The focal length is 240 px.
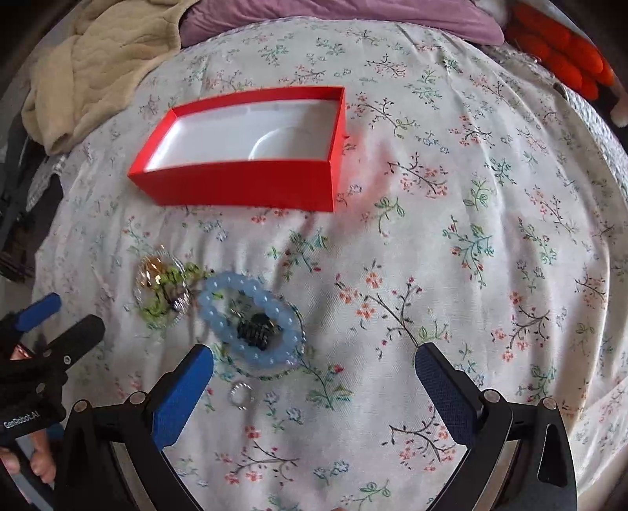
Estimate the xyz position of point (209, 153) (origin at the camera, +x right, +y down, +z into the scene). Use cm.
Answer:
(-8.9, -10.3, 17.1)

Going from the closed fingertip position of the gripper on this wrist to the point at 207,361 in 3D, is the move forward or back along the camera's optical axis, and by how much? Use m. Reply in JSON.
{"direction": "back", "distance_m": 0.030}

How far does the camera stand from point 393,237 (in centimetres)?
16.2

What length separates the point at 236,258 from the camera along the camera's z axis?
0.174 m

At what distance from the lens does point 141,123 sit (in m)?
0.267

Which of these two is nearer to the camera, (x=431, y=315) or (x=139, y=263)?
(x=431, y=315)

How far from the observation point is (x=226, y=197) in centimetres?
17.7

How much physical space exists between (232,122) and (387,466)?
0.295 m

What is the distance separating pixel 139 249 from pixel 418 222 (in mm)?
249

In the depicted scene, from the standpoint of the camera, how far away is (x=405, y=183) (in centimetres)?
17.6

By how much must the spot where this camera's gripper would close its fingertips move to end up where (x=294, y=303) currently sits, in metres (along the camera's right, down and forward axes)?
(-0.015, -0.019, 0.030)

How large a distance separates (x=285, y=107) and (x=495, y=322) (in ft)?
0.773

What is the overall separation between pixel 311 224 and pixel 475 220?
13.3 cm

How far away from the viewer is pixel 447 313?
0.474 ft

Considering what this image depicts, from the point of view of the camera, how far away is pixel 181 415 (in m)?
0.069

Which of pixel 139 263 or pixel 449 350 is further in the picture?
pixel 139 263

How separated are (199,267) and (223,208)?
0.174 ft

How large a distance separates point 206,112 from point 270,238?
15.3 cm

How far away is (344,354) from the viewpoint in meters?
0.145

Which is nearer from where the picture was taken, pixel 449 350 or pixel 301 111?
pixel 449 350

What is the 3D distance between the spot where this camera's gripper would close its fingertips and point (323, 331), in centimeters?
2.3

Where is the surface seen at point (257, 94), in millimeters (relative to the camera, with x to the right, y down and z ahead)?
(-51, -160, 164)

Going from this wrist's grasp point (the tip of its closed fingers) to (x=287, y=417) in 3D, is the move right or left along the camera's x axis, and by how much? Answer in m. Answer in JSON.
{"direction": "left", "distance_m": 0.019}

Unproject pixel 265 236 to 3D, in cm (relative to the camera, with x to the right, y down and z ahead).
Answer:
(-3.7, -3.0, 17.7)

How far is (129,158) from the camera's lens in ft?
0.759
